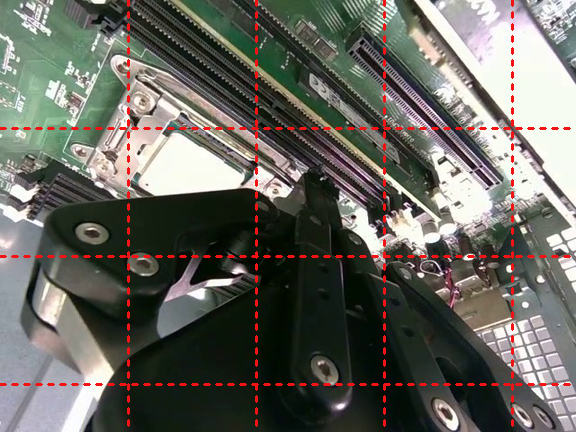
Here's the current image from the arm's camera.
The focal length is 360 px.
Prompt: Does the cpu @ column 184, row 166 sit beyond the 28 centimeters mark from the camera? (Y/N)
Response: N

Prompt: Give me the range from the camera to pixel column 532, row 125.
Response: 6.7 centimeters

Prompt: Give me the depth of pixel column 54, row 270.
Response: 6.8 centimeters

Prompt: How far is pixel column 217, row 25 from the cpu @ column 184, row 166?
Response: 7.7 centimeters

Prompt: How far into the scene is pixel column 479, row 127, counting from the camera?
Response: 14.5 centimeters

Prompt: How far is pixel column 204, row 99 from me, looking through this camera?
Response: 14.5 centimeters

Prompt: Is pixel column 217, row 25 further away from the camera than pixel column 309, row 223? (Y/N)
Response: N

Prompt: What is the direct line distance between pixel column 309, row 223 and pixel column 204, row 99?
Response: 7.0 centimeters

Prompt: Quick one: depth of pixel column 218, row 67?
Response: 13.2 centimeters

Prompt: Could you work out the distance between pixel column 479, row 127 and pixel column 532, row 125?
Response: 8.6 centimeters

